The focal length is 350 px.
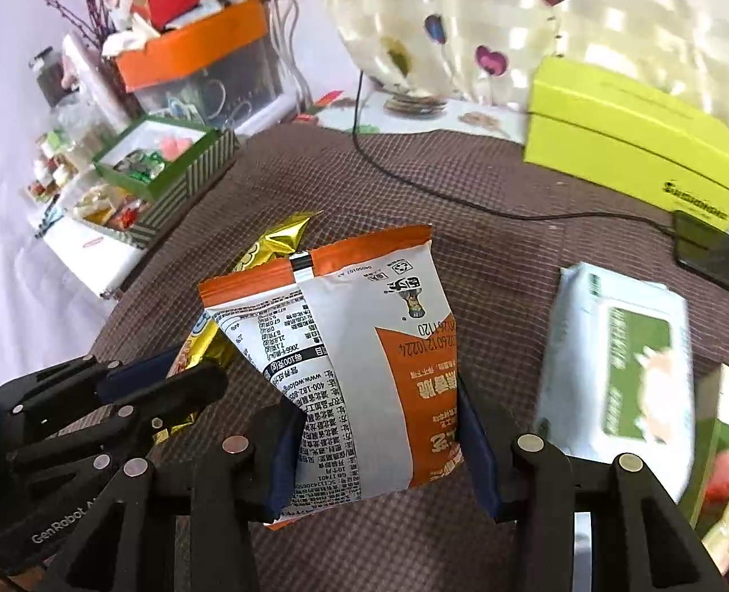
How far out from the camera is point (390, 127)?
1.402ft

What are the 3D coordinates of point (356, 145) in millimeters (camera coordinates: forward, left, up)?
(379, 10, 175)

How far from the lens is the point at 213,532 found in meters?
0.051

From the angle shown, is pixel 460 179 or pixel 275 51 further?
pixel 275 51

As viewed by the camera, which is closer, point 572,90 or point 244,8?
point 572,90

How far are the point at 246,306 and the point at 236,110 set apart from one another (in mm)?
556

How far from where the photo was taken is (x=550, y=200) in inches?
11.89

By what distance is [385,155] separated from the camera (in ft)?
1.193

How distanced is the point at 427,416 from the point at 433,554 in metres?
0.139

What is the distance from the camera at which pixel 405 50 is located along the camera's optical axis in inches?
15.83

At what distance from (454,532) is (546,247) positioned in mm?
233

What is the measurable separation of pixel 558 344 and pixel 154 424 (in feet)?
0.728

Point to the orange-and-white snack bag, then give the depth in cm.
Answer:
(357, 371), 9.4 cm

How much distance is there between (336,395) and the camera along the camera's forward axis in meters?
0.091

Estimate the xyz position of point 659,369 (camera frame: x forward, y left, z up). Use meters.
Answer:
(0.138, -0.162, -0.043)

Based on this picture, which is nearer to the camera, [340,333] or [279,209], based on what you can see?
[340,333]

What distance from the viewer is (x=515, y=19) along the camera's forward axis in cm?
30.4

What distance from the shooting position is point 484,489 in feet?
0.231
